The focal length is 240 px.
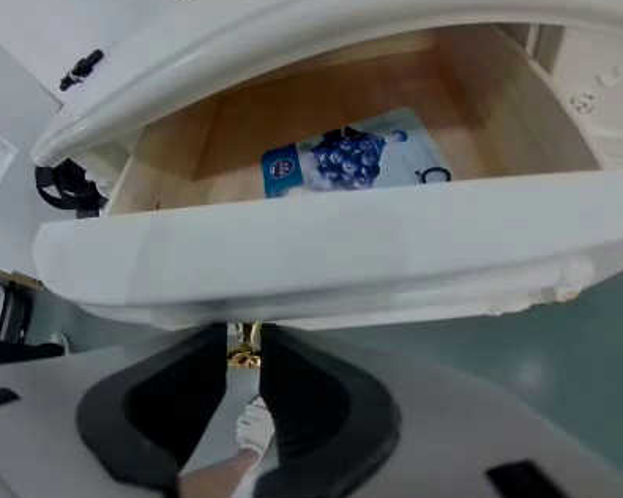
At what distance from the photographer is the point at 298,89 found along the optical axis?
23.8cm

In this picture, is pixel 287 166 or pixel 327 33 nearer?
pixel 327 33

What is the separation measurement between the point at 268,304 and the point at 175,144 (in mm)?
214

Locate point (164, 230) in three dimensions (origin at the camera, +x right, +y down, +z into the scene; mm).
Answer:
(-67, -7, 96)

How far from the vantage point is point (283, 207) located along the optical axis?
0.10 meters

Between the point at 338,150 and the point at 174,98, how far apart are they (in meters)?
0.14

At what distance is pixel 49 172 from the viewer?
1.065 feet

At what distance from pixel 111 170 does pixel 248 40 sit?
0.833 ft

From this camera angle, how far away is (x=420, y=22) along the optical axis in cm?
8.2

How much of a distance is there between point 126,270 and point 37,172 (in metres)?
0.68

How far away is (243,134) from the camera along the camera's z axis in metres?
0.24

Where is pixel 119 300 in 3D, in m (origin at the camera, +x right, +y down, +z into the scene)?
(-0.087, 0.027, 0.088)

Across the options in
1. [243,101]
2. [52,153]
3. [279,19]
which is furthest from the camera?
[243,101]

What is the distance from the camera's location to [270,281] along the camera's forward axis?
0.287 feet

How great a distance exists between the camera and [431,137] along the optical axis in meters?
0.19

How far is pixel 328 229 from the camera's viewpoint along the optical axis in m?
0.09

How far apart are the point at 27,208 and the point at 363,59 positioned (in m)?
0.94

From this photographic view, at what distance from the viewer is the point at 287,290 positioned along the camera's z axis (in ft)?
0.28

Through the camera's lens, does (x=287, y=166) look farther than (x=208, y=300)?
Yes

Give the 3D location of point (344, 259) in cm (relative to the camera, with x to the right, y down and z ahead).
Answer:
(1.1, 0.4, 8.4)

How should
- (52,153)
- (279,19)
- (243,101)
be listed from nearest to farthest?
(279,19) < (52,153) < (243,101)

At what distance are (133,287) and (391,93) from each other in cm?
26.5
